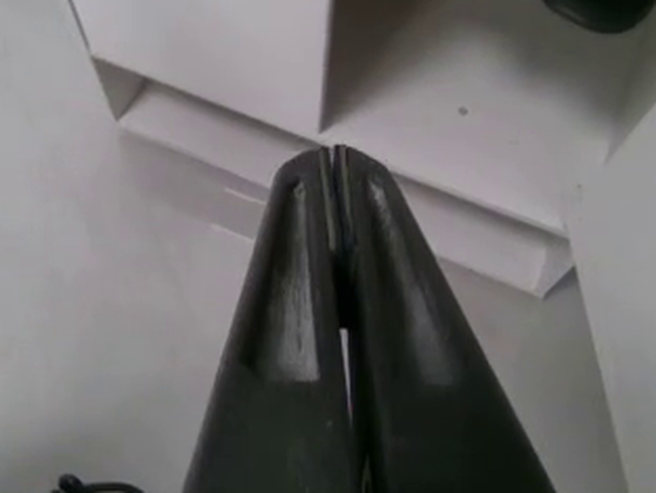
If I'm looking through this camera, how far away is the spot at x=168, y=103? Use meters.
0.785

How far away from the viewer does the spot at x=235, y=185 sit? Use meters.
0.765

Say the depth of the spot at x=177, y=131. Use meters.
0.778

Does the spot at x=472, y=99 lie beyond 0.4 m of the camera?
yes

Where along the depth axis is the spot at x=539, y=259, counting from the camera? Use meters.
0.757

